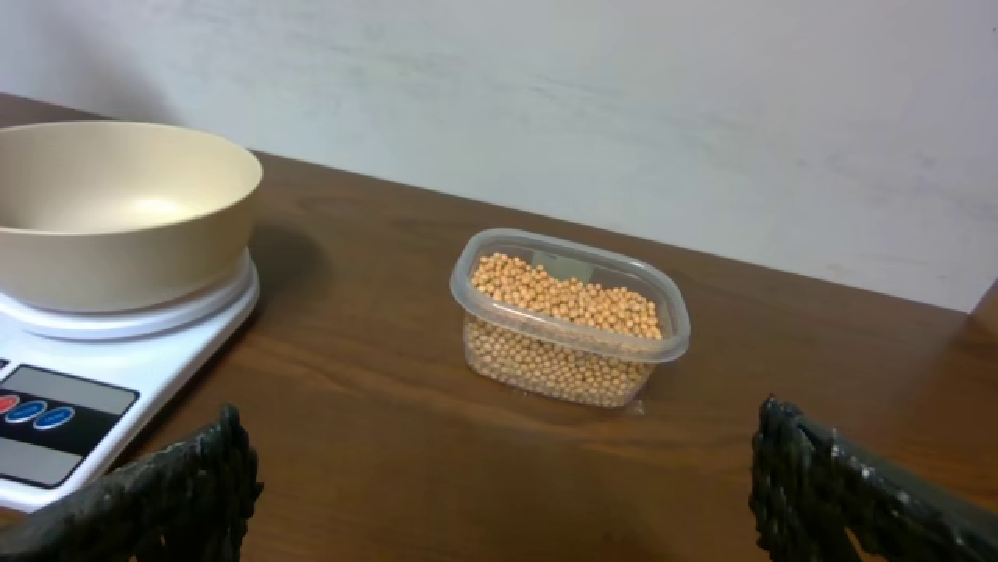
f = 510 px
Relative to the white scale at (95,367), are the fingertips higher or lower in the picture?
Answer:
Lower
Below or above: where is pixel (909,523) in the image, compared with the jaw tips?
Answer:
Below
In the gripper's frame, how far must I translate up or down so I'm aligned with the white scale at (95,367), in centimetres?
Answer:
Down 8.6 centimeters
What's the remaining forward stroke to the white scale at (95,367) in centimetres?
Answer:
15.4 centimeters
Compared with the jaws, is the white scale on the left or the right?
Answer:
Left
